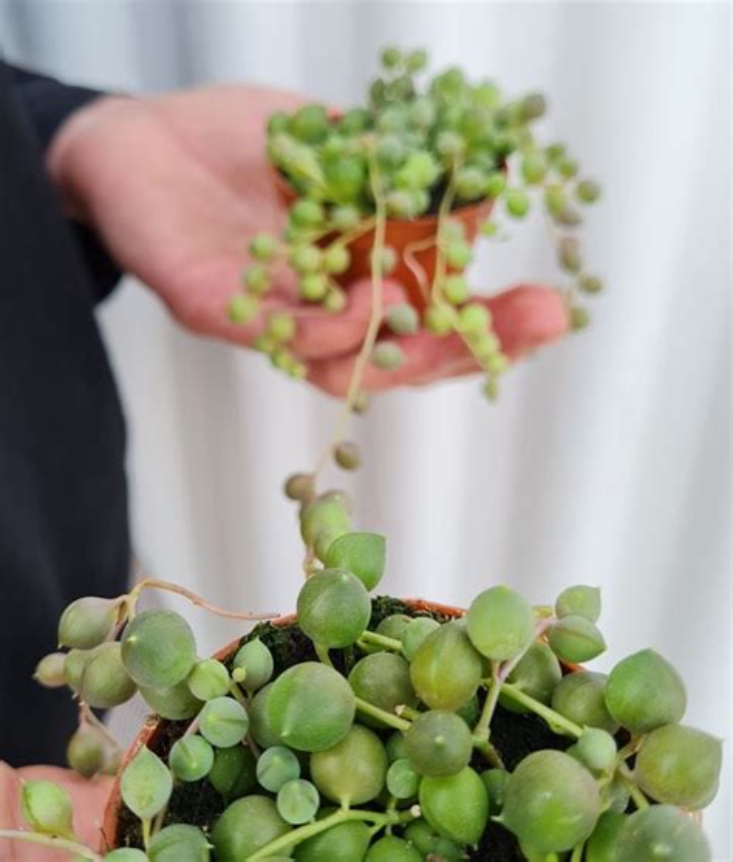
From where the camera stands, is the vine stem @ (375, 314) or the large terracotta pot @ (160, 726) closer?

The large terracotta pot

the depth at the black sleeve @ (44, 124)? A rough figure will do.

42 cm

